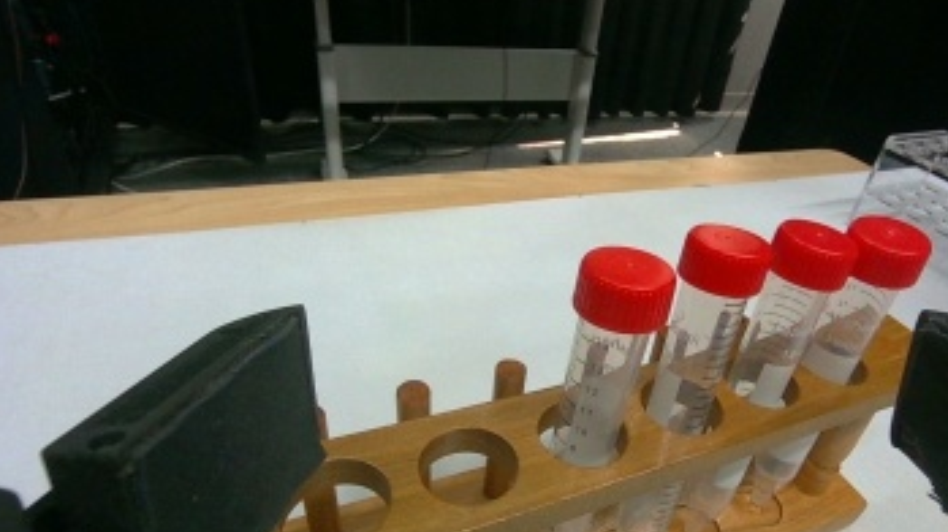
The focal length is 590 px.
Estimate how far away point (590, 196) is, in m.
0.455
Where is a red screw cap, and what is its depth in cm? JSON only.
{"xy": [895, 245], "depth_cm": 15.1}
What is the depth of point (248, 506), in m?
0.070
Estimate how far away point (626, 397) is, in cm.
13.9
